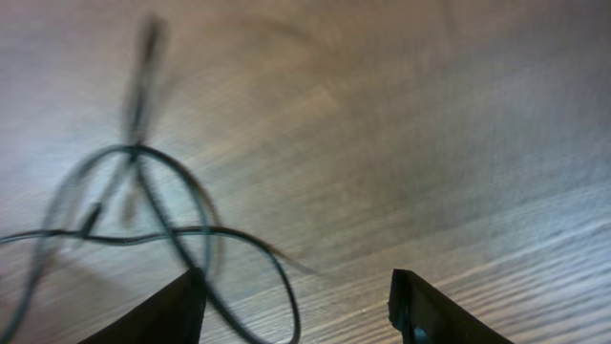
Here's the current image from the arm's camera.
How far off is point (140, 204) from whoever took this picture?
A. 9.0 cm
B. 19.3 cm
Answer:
B
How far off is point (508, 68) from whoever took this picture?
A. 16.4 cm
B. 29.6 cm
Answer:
A
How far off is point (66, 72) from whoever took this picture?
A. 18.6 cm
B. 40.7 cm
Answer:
A
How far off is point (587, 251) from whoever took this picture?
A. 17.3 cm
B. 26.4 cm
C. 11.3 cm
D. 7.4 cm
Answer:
A
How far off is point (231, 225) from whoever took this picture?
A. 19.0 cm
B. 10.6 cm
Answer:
A
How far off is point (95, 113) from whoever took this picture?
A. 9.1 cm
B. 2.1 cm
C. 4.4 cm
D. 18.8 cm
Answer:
D
